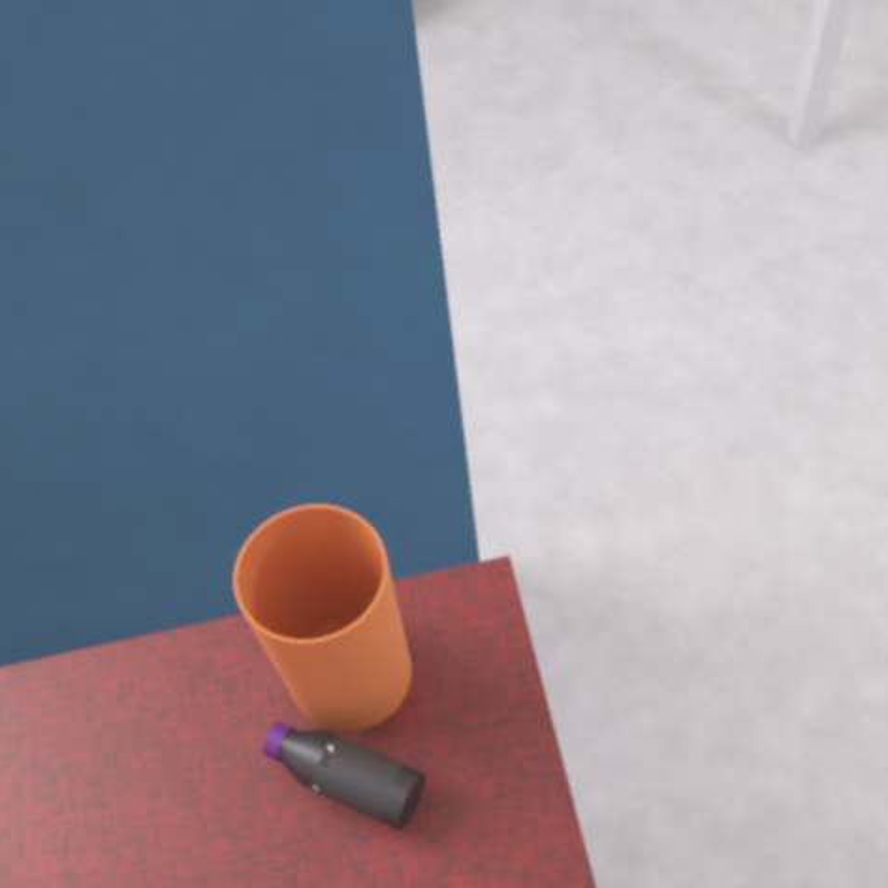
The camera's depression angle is 57 degrees.
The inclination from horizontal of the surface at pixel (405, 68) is 90 degrees.
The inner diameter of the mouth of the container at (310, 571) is 11 cm.
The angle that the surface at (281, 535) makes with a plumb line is 1 degree.
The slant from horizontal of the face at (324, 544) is 89 degrees.
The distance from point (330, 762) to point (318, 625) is 14 cm.
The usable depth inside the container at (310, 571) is 19 cm.
